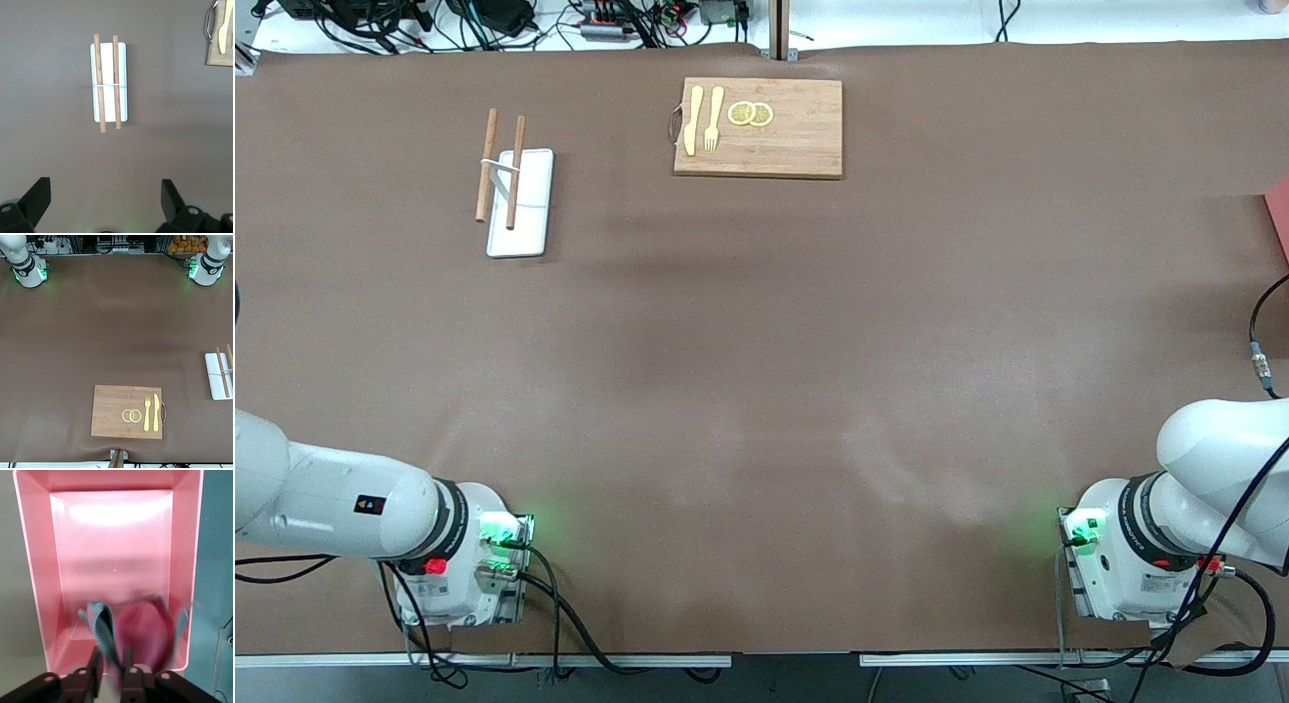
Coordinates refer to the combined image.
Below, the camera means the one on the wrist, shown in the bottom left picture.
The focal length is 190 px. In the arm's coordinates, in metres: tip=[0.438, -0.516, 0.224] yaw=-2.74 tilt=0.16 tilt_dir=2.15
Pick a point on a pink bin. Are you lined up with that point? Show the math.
Pink bin: pixel (33, 567)
Spot straight below the gripper: (113, 655)
Error right in the picture ≈ -0.117 m
Error up in the picture ≈ 0.058 m
Picture right, in the arm's axes = (cos(yaw), sin(yaw)) = (cos(-2.74), sin(-2.74)) = (-0.920, -0.391)
Picture up, in the arm's axes = (-sin(yaw), cos(yaw)) = (0.391, -0.920)
Move = error right × picture right + error up × picture up = -0.117 × (-0.920, -0.391) + 0.058 × (0.391, -0.920) = (0.130, -0.008) m
Target = tip + move = (0.438, -0.516) + (0.130, -0.008) = (0.568, -0.524) m
Distance to move = √(0.130² + (-0.008)²) = 0.130 m
Lined up (within 0.02 m)? 0.130 ≥ 0.02, so no
